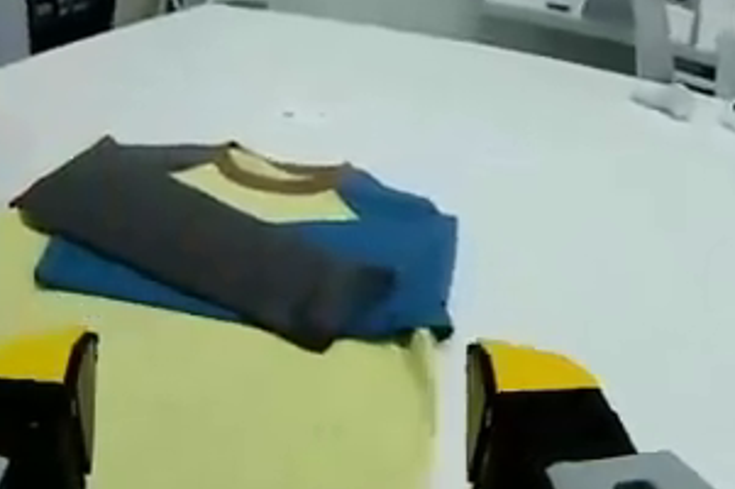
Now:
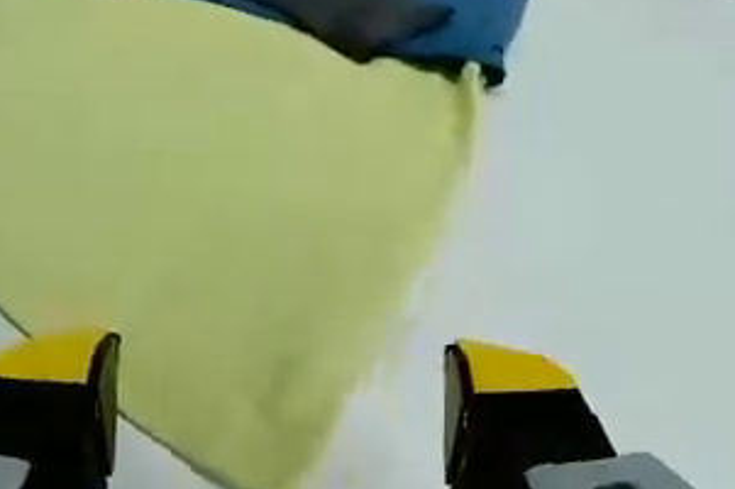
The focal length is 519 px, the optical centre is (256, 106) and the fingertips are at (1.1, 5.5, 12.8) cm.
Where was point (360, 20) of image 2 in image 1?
[311, 308]
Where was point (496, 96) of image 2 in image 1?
[448, 347]
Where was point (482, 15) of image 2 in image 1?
[421, 266]
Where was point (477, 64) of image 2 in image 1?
[426, 329]
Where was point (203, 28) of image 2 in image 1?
[163, 341]
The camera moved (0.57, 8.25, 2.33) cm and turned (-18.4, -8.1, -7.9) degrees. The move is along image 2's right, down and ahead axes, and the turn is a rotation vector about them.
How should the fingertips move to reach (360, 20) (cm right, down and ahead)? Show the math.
Same point in image 1: (311, 308)
Lens distortion: too large to triangulate
Depth ≈ 30.7 cm
Right of the camera ≈ 6.3 cm
Down from the camera ≈ -5.2 cm
Offset = (right, down, depth) − fingertips = (6.3, -5.2, 30.7) − (1.1, 5.5, 12.8) = (5.2, -10.7, 17.9) cm
Between the fingers? no
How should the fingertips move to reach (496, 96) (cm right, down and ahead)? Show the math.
Same point in image 1: (448, 347)
Lens distortion: too large to triangulate
Depth ≈ 27.2 cm
Right of the camera ≈ 13.6 cm
Down from the camera ≈ -0.6 cm
Offset = (right, down, depth) − fingertips = (13.6, -0.6, 27.2) − (1.1, 5.5, 12.8) = (12.5, -6.1, 14.4) cm
Between the fingers? no
